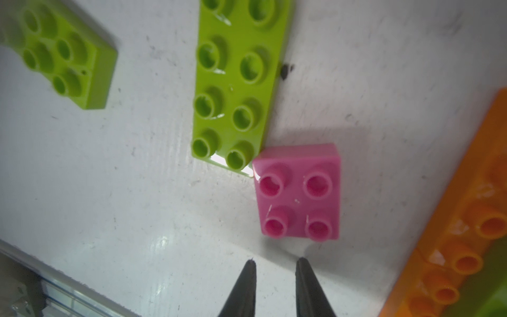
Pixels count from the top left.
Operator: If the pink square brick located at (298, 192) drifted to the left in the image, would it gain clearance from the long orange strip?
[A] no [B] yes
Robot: [B]
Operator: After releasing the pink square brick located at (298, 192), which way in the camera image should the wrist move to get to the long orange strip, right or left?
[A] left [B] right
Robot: [B]
